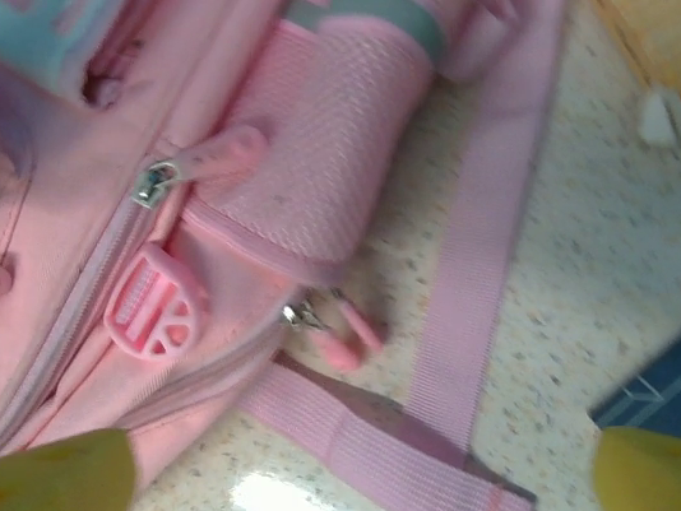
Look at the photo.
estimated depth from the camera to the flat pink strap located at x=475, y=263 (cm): 17.8
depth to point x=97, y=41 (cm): 17.7
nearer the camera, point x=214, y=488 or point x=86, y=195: point x=86, y=195
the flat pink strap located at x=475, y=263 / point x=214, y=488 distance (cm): 14.8
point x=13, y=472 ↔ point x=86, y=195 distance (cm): 12.2
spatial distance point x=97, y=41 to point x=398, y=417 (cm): 17.2
